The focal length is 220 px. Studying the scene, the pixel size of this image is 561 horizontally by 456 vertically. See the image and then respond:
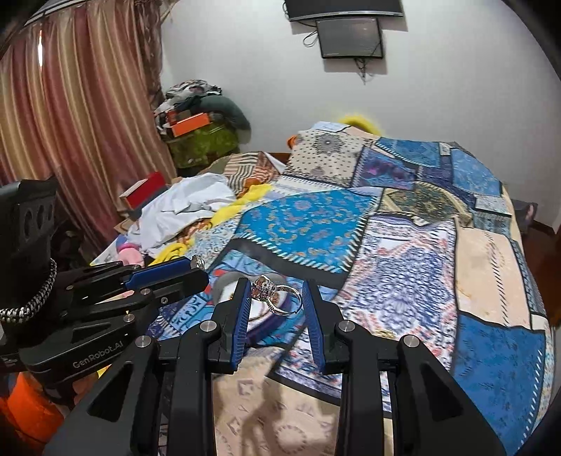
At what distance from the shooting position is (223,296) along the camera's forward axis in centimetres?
27.4

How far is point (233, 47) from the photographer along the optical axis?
4.036 feet

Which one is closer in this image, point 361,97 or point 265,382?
point 265,382

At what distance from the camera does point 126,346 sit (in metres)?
0.077

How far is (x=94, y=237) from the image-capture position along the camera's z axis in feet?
4.179

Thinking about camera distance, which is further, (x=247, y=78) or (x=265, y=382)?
(x=247, y=78)

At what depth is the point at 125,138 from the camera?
1371 millimetres

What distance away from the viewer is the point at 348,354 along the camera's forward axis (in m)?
0.066

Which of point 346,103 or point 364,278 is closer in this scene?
point 364,278

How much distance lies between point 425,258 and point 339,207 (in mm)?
222

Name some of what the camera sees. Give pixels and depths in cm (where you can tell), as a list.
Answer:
- large clustered stone (262, 286)
- red box (145, 193): 107.7 cm

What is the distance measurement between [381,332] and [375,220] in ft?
0.710

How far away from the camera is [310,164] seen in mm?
645

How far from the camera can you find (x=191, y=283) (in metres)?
0.138

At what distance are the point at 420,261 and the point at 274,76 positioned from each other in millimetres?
1608

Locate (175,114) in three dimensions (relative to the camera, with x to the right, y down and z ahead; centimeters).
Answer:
(-76.8, -92.2, 138.7)

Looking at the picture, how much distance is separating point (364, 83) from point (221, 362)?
1541mm

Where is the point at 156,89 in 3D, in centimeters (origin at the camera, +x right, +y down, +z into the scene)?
(-113.3, -138.5, 153.5)
